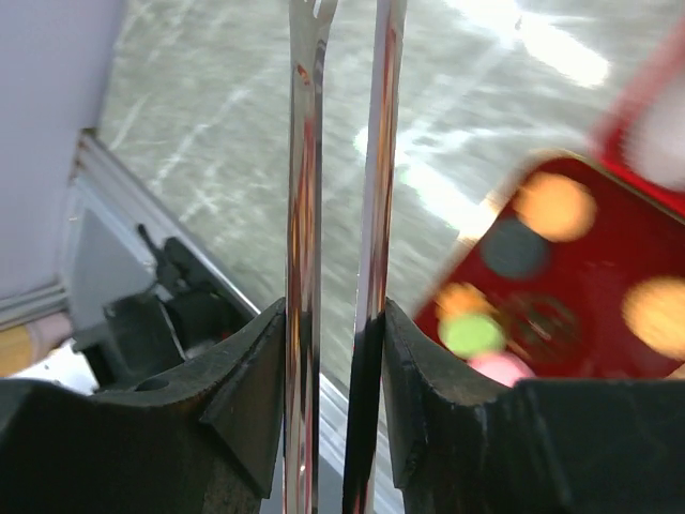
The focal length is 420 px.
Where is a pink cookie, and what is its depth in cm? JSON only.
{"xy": [505, 368], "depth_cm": 32.8}
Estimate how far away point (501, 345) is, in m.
0.33
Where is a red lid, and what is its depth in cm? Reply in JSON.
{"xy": [665, 66], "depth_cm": 24.6}
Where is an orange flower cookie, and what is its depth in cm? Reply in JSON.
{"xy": [460, 299], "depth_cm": 33.8}
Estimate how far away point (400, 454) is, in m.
0.09
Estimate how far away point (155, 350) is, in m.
0.38
